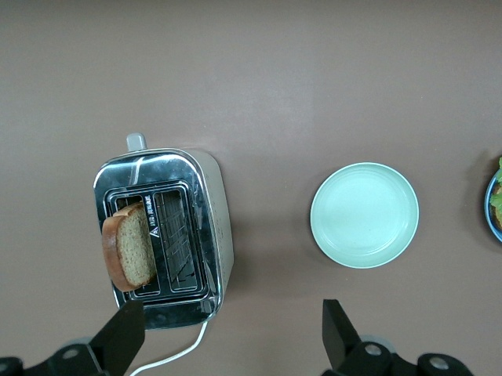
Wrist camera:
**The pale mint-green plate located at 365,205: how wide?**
about 20 centimetres

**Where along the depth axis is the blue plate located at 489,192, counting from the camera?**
about 55 centimetres

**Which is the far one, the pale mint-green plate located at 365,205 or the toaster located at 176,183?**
the pale mint-green plate

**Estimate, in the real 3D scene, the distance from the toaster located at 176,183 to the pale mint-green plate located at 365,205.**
about 36 centimetres

